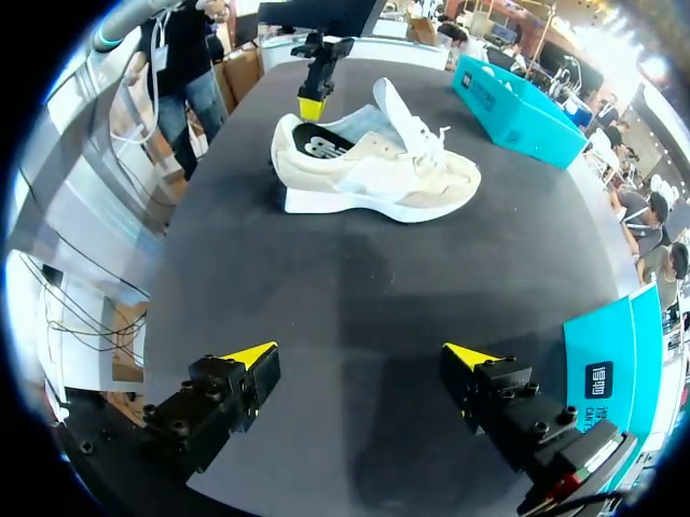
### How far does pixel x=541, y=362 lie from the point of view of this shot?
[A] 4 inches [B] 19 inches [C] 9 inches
C

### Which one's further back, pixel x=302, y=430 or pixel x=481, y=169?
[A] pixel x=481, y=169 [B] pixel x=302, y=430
A

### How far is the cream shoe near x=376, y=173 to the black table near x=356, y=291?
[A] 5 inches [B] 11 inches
A

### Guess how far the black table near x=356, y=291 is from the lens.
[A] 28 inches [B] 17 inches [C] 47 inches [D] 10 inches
D

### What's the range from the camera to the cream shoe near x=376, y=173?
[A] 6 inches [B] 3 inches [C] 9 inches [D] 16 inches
C

